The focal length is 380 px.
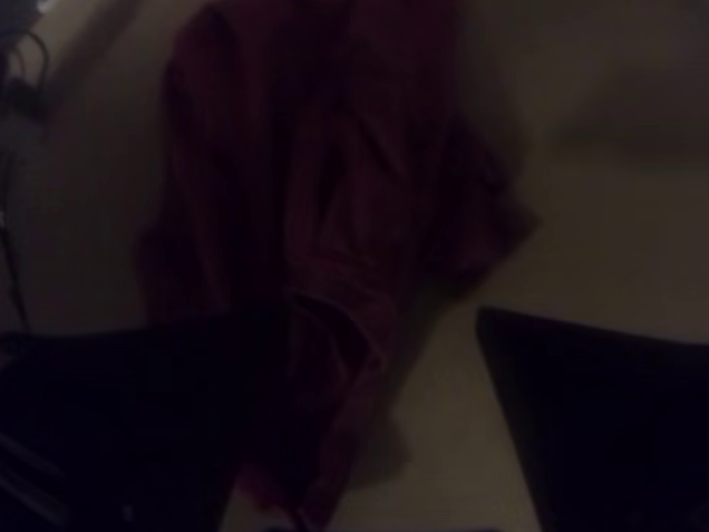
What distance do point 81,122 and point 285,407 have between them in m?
0.36

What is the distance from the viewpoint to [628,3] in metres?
0.21

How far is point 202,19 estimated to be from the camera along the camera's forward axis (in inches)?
5.82

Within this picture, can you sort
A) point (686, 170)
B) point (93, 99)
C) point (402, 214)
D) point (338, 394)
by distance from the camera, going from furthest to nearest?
1. point (93, 99)
2. point (686, 170)
3. point (338, 394)
4. point (402, 214)

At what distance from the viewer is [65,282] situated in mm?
289

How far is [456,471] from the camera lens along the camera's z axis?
218 millimetres

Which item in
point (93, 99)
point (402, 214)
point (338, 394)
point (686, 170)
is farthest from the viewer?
point (93, 99)

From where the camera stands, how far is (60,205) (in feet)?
0.98

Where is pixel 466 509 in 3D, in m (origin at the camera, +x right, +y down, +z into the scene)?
(0.070, 0.168, 0.214)

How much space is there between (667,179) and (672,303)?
90mm

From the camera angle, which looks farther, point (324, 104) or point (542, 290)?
point (542, 290)

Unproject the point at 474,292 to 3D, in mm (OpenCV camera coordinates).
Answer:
(72, 17, 224)

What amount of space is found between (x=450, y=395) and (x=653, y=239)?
17.3 cm

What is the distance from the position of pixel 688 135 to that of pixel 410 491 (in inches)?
13.03

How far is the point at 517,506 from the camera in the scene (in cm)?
20.8

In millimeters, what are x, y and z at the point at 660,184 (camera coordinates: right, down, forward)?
(215, -51, 202)

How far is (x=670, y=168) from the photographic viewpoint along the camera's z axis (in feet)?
0.66

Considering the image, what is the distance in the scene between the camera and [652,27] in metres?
0.20

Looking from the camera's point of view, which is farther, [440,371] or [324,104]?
[440,371]

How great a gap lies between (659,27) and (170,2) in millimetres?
481

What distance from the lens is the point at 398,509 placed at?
222mm

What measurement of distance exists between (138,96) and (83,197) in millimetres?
108
